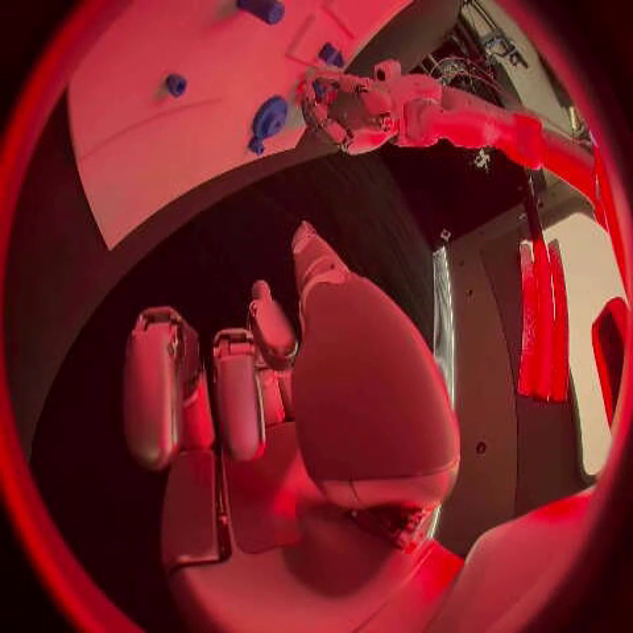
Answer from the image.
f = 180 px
(1) How far does the camera sit from the surface at (325,150)? Answer in cm. Return JSON.
Solution: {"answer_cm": 58.7}
(2) Guess how far the surface at (454,282) is from the lens. Answer in cm. Return JSON.
Solution: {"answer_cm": 206.2}
(3) Can you measure the surface at (240,191) to the surface at (451,264)? Answer in cm. Return JSON.
Solution: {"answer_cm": 300.1}
(4) Which of the surface at (199,202) and the surface at (463,302) is at the greater distance from the camera? Return JSON.
Solution: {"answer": "surface at (463,302)"}
(5) If I'm looking through this camera, how far away is the surface at (257,148)? Answer in cm. Return JSON.
Solution: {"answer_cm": 22.6}
(6) Does the surface at (240,191) or the surface at (451,264) sit farther from the camera? Return JSON.
Solution: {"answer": "surface at (451,264)"}
(7) distance the surface at (463,302) and the surface at (454,282)
Answer in cm. Return JSON.
Solution: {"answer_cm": 35.5}
